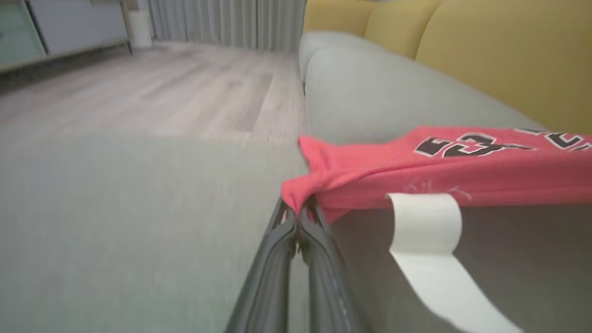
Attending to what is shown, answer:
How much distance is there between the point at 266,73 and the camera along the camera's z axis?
201.7 cm

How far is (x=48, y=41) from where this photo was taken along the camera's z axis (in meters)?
1.34

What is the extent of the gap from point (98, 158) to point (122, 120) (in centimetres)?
108.1

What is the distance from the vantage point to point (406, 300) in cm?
12.6

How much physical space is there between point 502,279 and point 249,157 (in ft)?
0.74

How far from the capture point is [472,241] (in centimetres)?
16.3

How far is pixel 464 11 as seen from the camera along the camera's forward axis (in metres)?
0.93

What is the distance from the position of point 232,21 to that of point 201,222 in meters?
3.47

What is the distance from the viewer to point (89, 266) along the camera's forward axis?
12.8 centimetres

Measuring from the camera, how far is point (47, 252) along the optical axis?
5.23 inches

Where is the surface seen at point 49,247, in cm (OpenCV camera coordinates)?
(-15.7, 4.5, 13.6)

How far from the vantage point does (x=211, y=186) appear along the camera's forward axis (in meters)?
0.20

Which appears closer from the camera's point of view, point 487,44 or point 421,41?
point 487,44

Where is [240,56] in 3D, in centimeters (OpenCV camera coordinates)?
(-63.7, -138.6, 256.2)

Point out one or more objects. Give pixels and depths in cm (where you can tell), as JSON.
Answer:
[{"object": "white strip", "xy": [423, 222]}, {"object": "red garment", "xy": [444, 167]}, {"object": "grey seat", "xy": [116, 222], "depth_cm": 15.5}]

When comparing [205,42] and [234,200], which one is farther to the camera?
[205,42]

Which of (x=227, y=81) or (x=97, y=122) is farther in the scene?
(x=227, y=81)

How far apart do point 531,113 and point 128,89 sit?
1939 millimetres
